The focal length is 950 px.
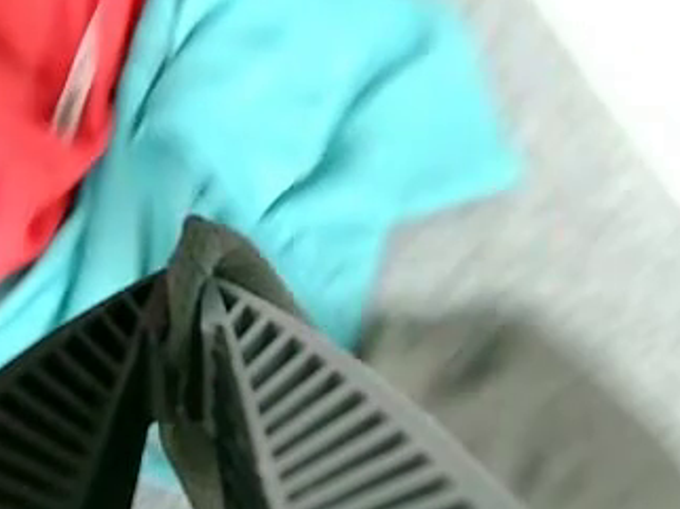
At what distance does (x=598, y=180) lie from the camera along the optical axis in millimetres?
453

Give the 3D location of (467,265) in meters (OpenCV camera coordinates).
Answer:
(0.052, 0.004, 0.407)

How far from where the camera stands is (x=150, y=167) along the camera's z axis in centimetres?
30.7

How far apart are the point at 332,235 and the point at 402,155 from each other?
0.194ft

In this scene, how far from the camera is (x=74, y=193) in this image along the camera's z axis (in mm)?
295

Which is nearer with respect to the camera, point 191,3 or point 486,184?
point 191,3

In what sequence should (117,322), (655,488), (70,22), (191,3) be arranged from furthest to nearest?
(655,488), (191,3), (70,22), (117,322)

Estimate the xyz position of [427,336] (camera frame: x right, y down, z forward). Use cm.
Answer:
(3.4, 3.2, 38.8)

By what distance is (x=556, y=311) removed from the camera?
0.421 m

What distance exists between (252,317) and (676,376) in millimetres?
358

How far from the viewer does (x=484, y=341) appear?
40.0 centimetres

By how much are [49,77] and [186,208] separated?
0.062 m

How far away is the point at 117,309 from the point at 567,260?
1.095ft

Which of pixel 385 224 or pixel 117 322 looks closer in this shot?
pixel 117 322

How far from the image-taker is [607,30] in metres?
0.479

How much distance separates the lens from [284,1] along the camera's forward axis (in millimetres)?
375

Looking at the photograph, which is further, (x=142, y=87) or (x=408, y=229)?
(x=408, y=229)

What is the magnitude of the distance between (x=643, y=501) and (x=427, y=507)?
1.151 feet

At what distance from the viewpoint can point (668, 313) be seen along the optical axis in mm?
448

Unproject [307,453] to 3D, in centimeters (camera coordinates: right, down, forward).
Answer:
(-0.3, 1.9, 9.5)

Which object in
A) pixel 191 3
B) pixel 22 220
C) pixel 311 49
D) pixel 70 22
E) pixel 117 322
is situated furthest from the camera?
pixel 311 49

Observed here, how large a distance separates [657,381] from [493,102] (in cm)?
13.8

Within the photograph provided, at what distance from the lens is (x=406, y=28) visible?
422 mm
